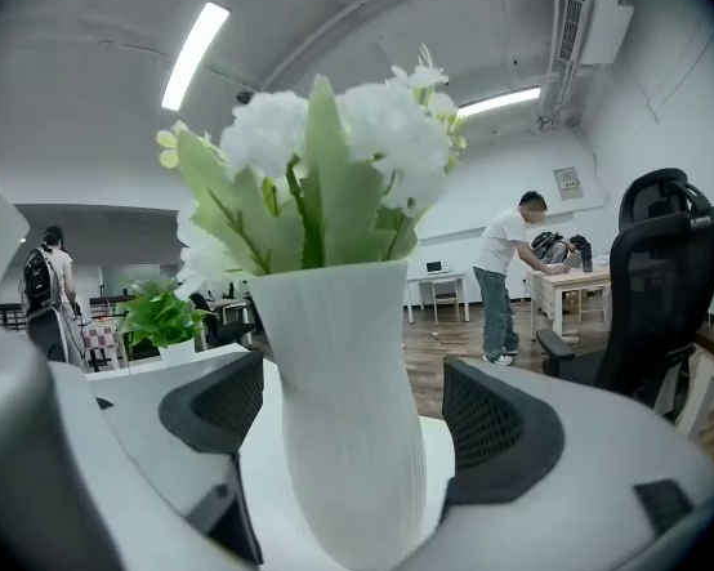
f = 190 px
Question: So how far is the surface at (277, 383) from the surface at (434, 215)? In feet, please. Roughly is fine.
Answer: around 14 ft

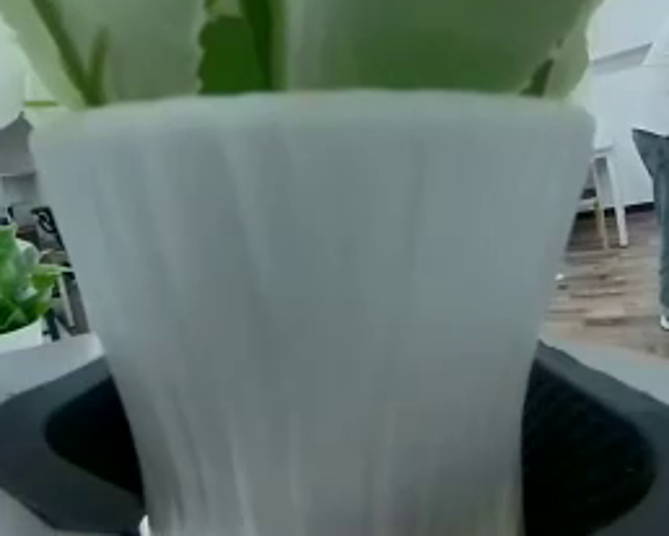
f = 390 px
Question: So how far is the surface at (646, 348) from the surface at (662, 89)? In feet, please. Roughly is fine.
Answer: around 4 ft

